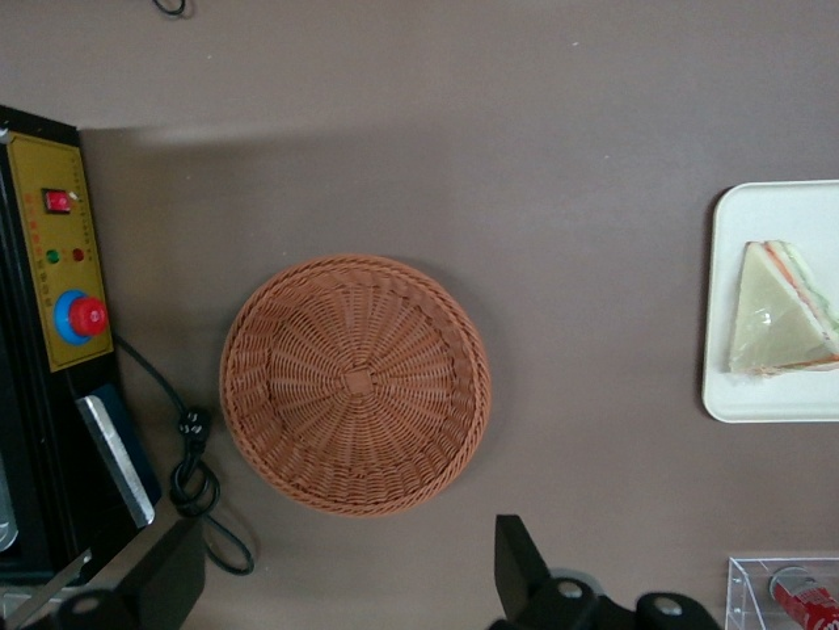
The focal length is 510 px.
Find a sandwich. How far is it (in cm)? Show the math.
Location: (779, 310)
Endpoints: (783, 242), (783, 372)
Size in the image = 372 − 242 = 130 px
Real size ≈ 14.1 cm
Depth = focal length × real size ÷ size in the image = 510 × 14.1 ÷ 130 = 55.3 cm
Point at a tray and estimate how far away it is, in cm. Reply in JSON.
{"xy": [733, 379], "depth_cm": 57.2}
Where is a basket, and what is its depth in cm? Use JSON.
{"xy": [355, 382], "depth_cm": 59.0}
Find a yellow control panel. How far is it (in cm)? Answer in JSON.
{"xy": [64, 271], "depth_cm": 52.5}
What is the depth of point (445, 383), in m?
0.583
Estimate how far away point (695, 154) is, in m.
0.538
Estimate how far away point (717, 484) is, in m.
0.598
